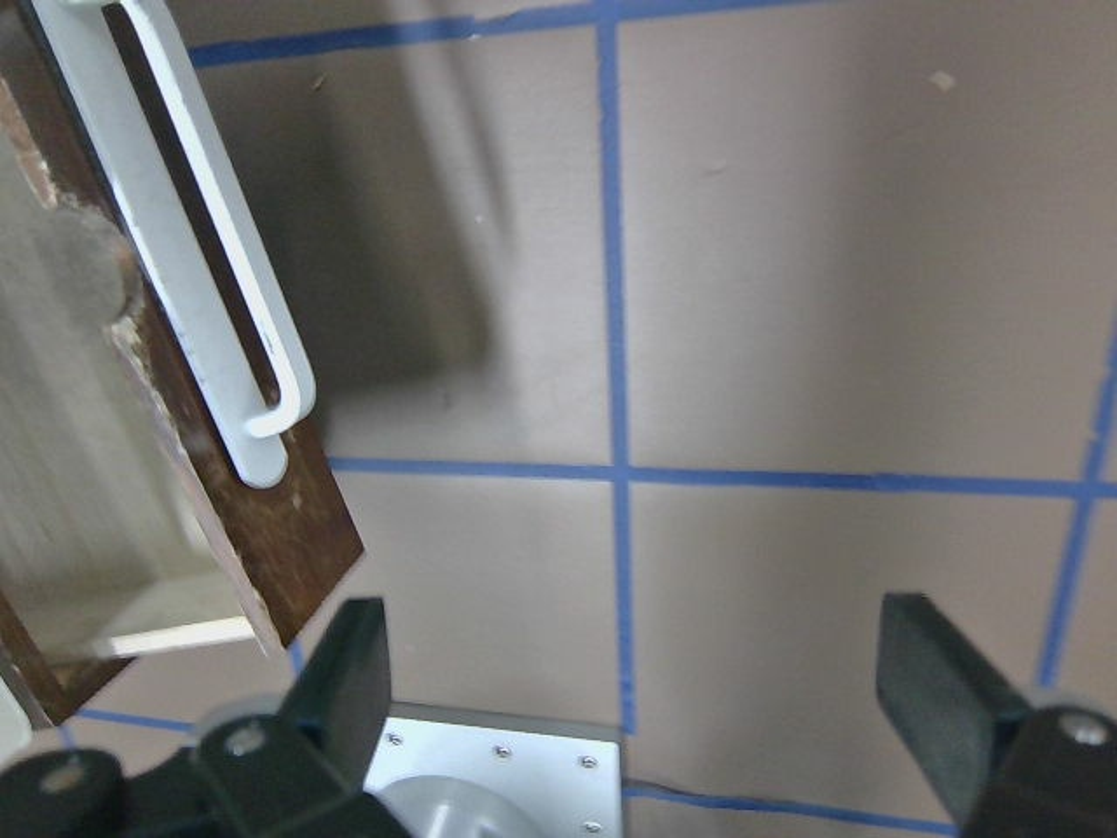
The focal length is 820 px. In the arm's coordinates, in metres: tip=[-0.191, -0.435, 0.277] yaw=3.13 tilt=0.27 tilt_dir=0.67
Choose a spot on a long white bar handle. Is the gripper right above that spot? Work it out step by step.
Long white bar handle: pixel (75, 27)
Spot straight below the gripper: (725, 291)
Error right in the image ≈ -0.204 m
Error up in the image ≈ 0.118 m
Image right, in the arm's axes = (cos(yaw), sin(yaw)) = (cos(3.13), sin(3.13)) = (-1.000, 0.012)
Image up, in the arm's axes = (-sin(yaw), cos(yaw)) = (-0.012, -1.000)
Move = error right × image right + error up × image up = -0.204 × (-1.000, 0.012) + 0.118 × (-0.012, -1.000) = (0.203, -0.120) m
Goal = tip + move = (-0.191, -0.435) + (0.203, -0.120) = (0.012, -0.555) m
Length of the move = √(0.203² + (-0.120)²) = 0.236 m
Lined up (within 0.02 m)? 0.236 ≥ 0.02, so no
